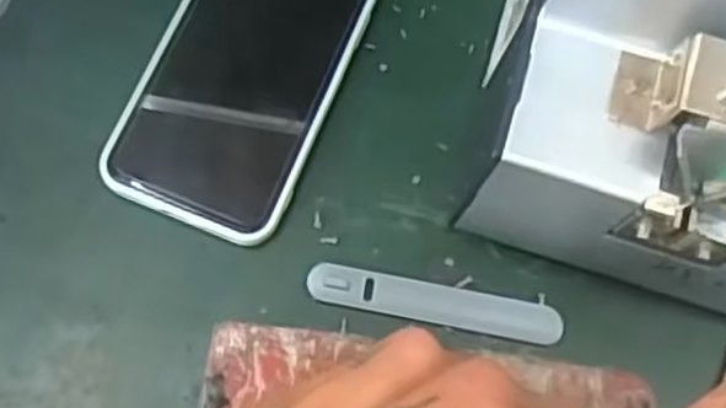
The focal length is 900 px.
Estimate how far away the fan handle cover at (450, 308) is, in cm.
33.7
